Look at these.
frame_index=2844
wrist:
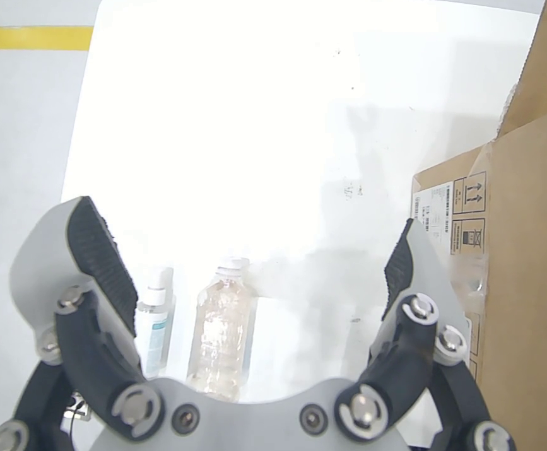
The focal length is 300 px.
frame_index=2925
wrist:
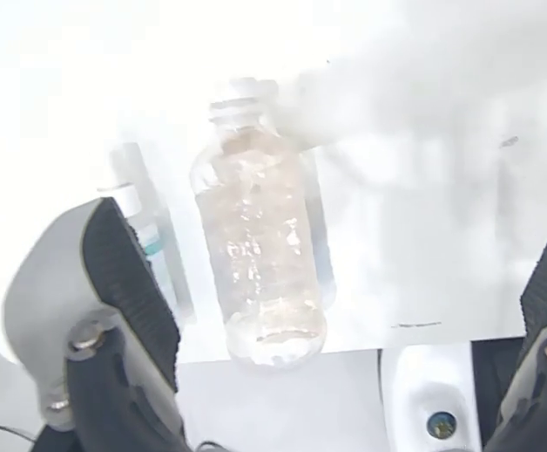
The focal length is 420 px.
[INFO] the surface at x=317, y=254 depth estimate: 30.1 cm
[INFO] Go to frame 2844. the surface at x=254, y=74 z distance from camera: 40.8 cm
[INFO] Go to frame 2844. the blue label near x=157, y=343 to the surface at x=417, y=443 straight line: 35.7 cm
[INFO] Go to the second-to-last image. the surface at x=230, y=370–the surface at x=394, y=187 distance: 32.3 cm
